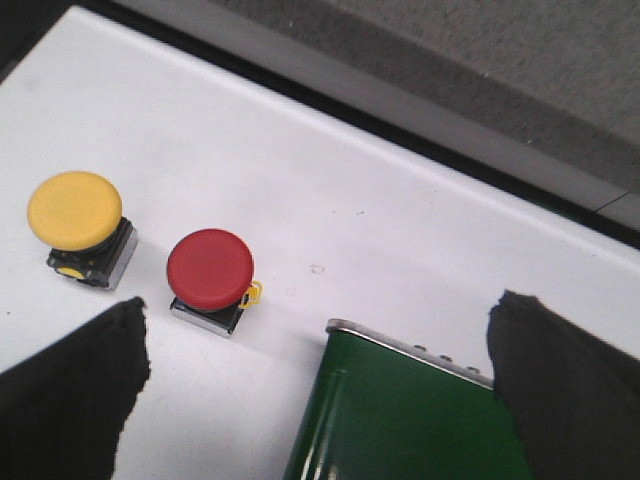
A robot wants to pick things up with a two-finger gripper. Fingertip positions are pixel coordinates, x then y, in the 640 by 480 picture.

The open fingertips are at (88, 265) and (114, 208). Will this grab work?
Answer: No

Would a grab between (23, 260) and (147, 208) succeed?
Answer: Yes

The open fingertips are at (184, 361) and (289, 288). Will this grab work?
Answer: No

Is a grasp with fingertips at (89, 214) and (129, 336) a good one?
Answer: No

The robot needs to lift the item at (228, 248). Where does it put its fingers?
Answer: [[146, 281], [270, 288]]

